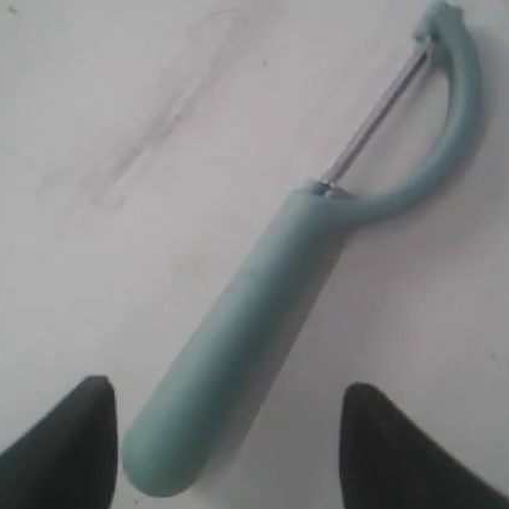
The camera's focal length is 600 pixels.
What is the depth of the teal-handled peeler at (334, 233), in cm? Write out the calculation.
Real size: about 15.3 cm
Endpoints: (145, 493), (473, 45)
Size in pixels = sqrt((473 - 145)^2 + (493 - 45)^2) = 555 px
Distance = focal length * real size / size in pixels = 600 * 15.3 / 555 = 16.5 cm
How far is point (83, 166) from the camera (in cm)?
18.9
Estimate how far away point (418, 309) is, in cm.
17.7
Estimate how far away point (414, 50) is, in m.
0.176
